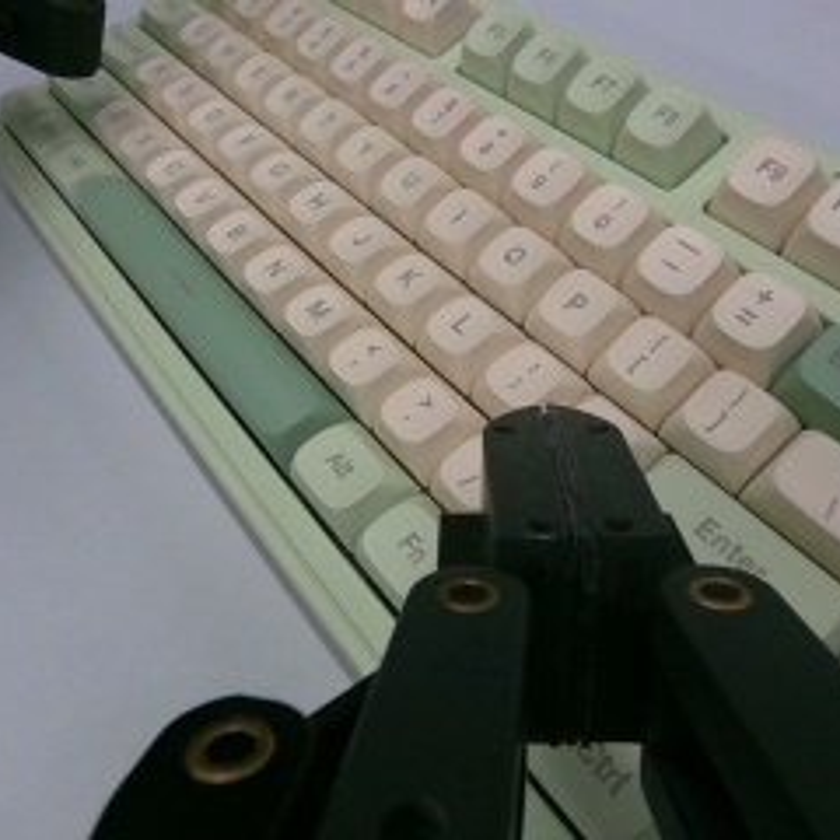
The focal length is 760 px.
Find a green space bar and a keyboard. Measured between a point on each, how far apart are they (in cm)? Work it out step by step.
Green space bar: at (285, 407), depth: about 15.6 cm
Keyboard: at (411, 222), depth: about 17.8 cm
Offset in the image plane: about 5.0 cm
Depth offset = 17.8 - 15.6 = 2.2 cm
Distance = sqrt(offset in the image plane^2 + depth offset^2) = sqrt(5.0^2 + 2.2^2) = 5.5 cm
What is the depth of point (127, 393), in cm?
20.5
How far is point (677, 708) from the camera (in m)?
0.065
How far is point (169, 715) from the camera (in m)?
0.155
